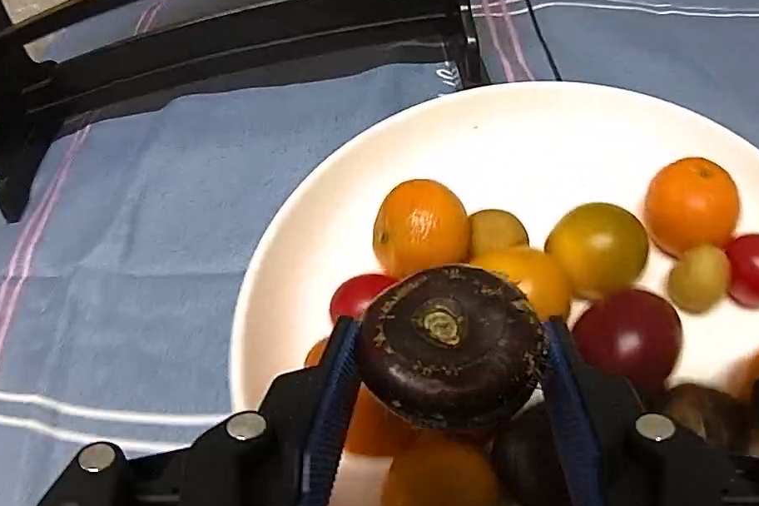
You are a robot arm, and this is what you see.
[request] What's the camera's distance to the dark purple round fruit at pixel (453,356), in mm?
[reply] around 105 mm
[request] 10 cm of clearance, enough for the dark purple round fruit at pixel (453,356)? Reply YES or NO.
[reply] YES
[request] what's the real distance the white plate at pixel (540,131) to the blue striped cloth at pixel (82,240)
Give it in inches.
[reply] around 10.6 in
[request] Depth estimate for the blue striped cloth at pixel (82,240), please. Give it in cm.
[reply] around 24.5 cm
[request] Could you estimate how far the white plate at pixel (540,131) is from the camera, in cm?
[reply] around 25.5 cm
